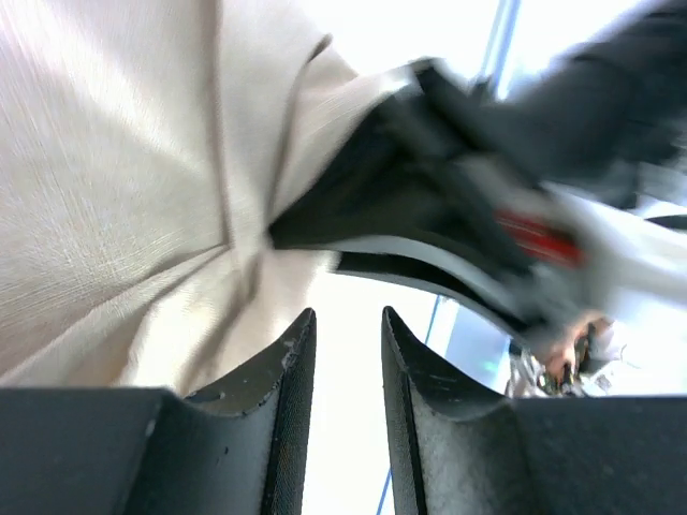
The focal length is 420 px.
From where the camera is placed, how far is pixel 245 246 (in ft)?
0.635

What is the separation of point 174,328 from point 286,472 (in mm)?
111

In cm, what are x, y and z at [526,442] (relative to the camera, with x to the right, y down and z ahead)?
(1.4, 1.4, 3.2)

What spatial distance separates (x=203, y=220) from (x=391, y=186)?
7.9cm

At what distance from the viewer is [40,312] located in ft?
0.425

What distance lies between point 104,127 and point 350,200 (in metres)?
0.090

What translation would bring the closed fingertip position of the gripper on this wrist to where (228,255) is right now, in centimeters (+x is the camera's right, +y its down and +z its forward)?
(-5.3, -2.0, 3.9)

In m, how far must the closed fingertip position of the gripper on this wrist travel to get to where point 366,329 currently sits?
0.171

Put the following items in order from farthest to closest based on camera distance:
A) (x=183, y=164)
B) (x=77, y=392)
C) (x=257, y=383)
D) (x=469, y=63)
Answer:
(x=469, y=63) → (x=183, y=164) → (x=257, y=383) → (x=77, y=392)

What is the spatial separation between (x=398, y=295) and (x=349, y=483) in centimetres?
15.4

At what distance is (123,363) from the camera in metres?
0.155

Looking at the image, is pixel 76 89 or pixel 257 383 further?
pixel 76 89

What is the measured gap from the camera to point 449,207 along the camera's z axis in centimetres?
13.4

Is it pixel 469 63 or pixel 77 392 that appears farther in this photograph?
pixel 469 63

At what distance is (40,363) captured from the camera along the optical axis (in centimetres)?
13.1

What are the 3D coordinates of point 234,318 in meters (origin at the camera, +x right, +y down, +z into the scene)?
(-0.053, 0.027, 0.195)

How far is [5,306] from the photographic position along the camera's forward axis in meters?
0.122

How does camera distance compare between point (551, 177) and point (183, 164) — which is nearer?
point (551, 177)

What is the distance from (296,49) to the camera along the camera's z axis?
20.6cm

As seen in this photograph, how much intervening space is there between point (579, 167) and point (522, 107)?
0.089 feet

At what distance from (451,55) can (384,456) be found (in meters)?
0.368

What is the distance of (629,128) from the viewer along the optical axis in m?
0.129

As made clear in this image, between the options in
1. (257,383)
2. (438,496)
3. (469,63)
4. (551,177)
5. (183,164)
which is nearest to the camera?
(438,496)

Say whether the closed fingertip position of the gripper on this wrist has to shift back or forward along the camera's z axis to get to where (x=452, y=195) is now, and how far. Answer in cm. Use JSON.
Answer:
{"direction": "back", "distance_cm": 1.8}

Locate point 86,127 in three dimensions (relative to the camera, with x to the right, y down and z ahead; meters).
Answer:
(-0.084, -0.042, 0.133)

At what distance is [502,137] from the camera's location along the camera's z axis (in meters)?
0.125

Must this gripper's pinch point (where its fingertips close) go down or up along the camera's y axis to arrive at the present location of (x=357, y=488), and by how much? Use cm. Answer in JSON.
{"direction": "down", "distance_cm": 17.0}
